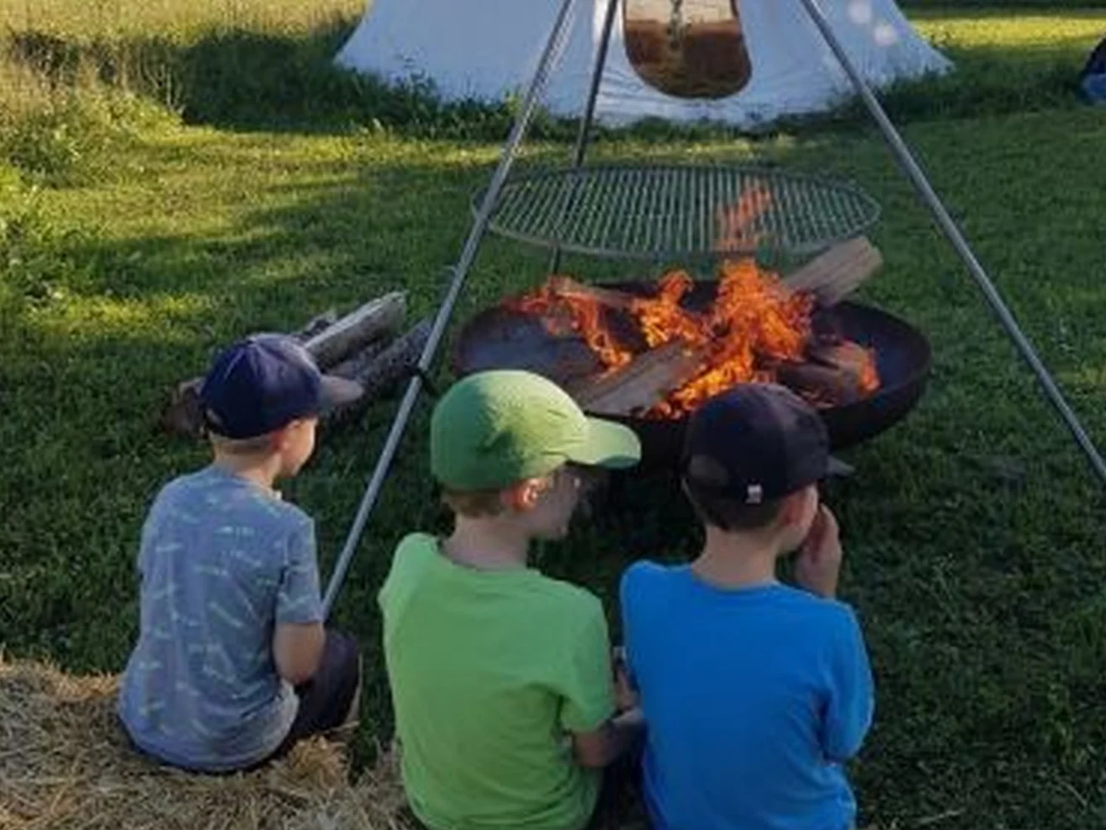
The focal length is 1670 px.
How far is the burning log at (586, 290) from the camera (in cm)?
617.6
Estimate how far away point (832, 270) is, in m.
6.172
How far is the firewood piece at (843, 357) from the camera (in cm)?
572.7
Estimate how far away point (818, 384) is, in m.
5.531
